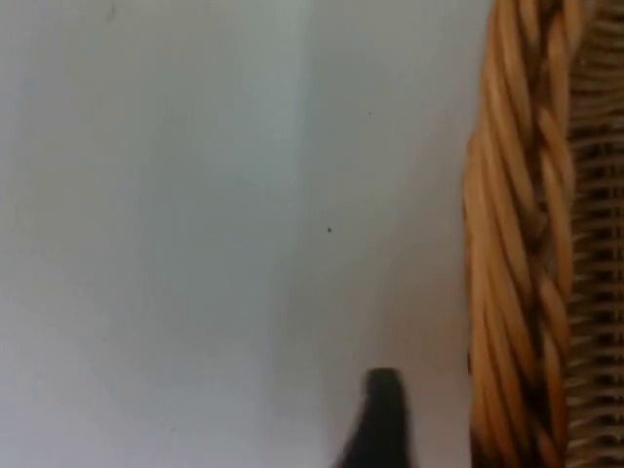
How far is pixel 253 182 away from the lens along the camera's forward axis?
0.545 feet

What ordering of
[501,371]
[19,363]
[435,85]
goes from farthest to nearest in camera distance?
[435,85]
[19,363]
[501,371]

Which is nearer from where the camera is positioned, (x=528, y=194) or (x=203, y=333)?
(x=528, y=194)

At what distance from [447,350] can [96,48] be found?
0.418 ft

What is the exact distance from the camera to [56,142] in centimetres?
15.6

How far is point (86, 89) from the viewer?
0.158m

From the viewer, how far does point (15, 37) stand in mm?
155

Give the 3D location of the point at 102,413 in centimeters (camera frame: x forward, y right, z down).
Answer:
(15.5, -5.5, 4.3)

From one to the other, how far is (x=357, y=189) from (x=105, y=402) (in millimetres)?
88

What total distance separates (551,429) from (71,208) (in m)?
0.123

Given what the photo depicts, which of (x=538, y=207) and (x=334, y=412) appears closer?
(x=538, y=207)

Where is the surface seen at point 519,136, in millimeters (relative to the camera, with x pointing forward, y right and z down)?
(113, 38, -20)

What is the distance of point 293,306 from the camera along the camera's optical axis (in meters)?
0.167

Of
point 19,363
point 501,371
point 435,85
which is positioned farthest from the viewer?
point 435,85

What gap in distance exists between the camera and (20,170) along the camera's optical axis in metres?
0.154

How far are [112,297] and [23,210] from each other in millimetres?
31

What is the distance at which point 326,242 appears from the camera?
170 millimetres

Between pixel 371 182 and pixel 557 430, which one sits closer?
pixel 557 430

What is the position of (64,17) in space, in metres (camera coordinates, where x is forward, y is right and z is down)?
(0.157, -0.065, -0.059)

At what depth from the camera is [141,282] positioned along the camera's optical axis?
0.158m

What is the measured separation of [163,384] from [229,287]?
3.1cm

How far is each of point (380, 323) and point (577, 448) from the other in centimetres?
6.6

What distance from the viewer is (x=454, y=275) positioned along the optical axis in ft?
0.575
